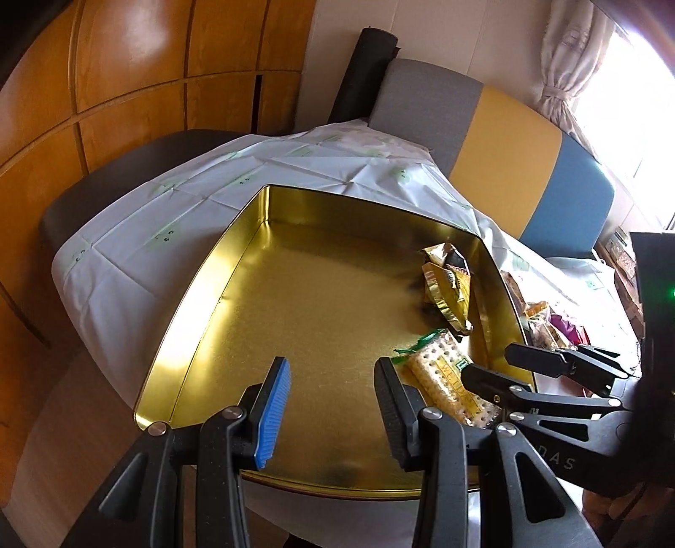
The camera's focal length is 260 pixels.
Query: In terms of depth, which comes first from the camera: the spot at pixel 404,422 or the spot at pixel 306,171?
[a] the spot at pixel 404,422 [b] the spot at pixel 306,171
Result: [a] the spot at pixel 404,422
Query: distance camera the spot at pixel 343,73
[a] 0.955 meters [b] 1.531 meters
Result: [a] 0.955 meters
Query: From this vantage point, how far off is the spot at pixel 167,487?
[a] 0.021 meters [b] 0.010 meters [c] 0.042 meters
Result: [c] 0.042 meters
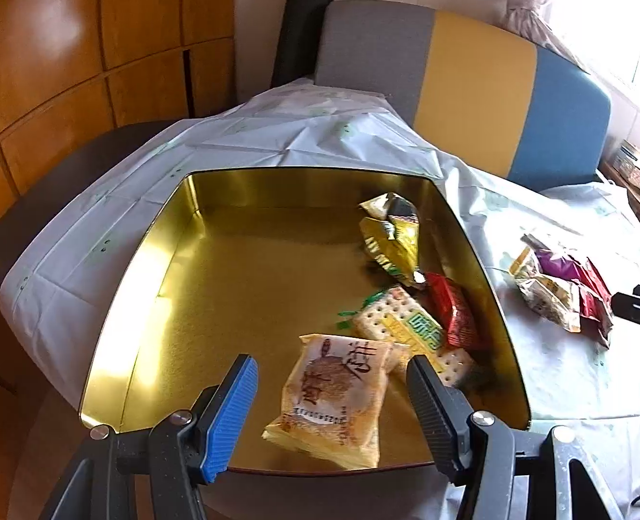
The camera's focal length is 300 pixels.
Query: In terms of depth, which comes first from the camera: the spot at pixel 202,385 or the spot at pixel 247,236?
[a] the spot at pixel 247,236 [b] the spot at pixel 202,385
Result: [b] the spot at pixel 202,385
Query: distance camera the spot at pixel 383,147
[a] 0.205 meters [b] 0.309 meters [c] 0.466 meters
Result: [c] 0.466 meters
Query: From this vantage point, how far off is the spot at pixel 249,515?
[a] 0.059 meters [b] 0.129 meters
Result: [b] 0.129 meters
